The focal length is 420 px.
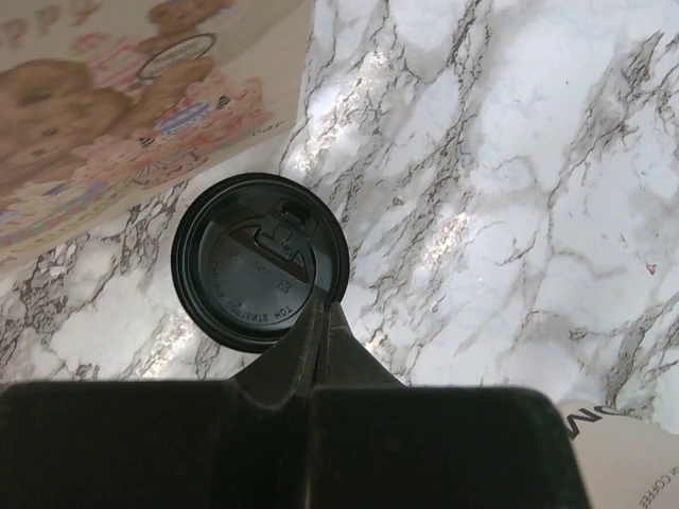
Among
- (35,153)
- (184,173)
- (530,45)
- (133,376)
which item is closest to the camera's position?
(35,153)

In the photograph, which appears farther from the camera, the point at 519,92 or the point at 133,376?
the point at 519,92

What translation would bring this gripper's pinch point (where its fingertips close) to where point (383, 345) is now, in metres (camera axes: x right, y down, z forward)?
(0.032, 0.034, 0.106)

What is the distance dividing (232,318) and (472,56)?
0.687 feet

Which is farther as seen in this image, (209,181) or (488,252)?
(488,252)

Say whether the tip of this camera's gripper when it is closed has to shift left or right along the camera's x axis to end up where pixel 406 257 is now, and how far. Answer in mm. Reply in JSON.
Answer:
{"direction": "right", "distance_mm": 46}

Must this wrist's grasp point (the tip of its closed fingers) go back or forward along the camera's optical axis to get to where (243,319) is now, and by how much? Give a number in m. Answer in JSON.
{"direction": "forward", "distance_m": 0.077}

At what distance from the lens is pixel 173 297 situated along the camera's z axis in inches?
9.25

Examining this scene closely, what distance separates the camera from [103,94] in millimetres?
99

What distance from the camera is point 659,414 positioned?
289mm

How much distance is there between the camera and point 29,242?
185mm

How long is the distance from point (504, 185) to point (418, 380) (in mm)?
134

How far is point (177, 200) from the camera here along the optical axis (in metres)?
0.23

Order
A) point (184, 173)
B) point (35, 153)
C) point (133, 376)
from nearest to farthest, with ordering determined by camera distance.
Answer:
point (35, 153) < point (184, 173) < point (133, 376)

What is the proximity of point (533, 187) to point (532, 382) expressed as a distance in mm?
128

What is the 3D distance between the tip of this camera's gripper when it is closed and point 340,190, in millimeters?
113

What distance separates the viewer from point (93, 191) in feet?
0.54

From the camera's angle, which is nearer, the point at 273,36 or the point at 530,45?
the point at 273,36

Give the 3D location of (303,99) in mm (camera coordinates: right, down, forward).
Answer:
(-22, -92, 237)

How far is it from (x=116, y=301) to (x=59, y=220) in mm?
67

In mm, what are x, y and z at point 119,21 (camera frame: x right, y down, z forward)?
(-42, -45, 78)

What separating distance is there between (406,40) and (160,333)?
8.76 inches

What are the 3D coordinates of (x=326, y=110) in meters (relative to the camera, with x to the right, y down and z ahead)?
(-0.009, -0.086, 0.240)

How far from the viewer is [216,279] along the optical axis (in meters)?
0.22

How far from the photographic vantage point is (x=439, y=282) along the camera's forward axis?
25.8 centimetres

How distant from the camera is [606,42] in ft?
0.86

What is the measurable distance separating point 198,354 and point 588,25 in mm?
314
